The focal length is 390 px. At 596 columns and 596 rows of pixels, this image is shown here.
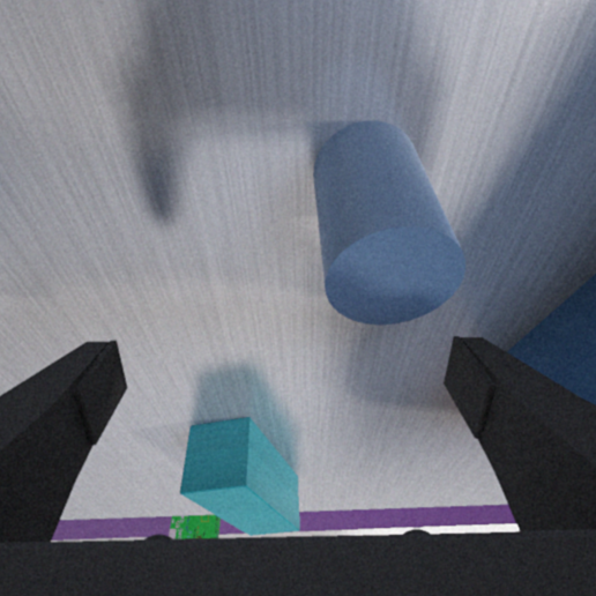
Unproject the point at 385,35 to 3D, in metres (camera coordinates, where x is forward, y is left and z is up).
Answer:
(0.090, -0.020, 0.060)

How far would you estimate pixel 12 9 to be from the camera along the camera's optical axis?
0.277ft

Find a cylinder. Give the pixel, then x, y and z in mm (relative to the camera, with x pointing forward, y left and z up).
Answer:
[382, 228], at (75, -16, 13)

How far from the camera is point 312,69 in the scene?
95 millimetres

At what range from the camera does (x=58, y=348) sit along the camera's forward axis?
175mm

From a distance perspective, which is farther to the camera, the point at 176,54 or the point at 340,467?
the point at 340,467

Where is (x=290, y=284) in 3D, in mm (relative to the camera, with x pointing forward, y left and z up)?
(150, 3, 5)

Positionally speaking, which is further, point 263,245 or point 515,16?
point 263,245

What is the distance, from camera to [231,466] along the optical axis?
0.702 feet

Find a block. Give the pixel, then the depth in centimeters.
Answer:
[240, 477], 20.9 centimeters

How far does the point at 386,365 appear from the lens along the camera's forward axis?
0.194 meters

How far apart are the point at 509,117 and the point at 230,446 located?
0.655 feet

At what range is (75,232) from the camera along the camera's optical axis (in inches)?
5.06

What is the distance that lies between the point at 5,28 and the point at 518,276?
0.555 ft

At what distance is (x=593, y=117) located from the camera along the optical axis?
0.106 m

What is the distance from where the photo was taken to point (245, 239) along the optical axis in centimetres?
13.3

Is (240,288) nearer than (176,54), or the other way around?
(176,54)

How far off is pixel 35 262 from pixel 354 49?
12.3cm

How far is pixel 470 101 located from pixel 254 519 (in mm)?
258
